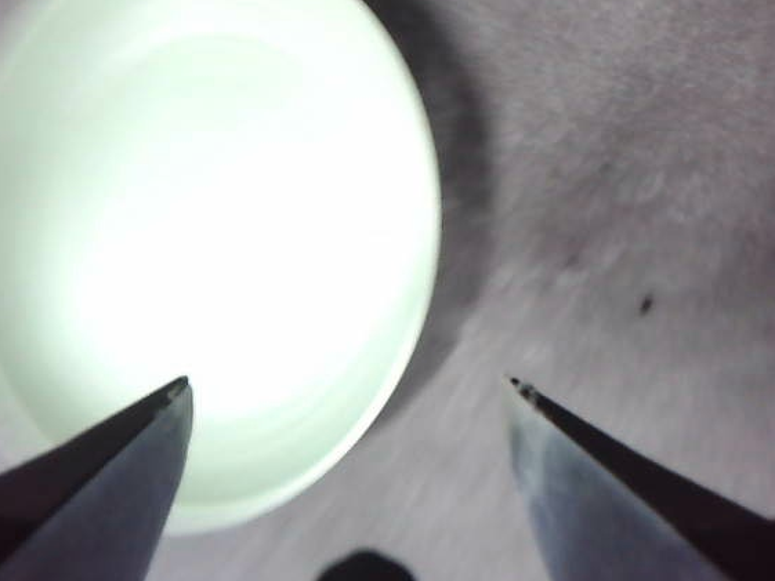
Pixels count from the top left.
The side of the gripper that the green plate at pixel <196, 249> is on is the left.
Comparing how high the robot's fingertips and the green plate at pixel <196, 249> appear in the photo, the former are lower.
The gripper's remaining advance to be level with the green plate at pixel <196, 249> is 4.2 inches.
